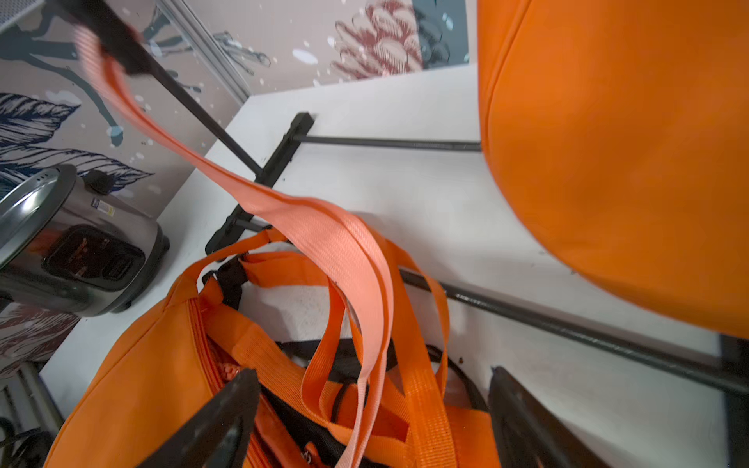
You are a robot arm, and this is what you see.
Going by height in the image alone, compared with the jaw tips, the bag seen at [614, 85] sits higher.
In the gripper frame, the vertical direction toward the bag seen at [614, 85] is up.
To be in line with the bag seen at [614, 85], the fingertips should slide 11 cm to the right.
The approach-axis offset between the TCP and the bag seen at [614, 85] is 7 cm.
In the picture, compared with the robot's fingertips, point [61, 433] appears lower.
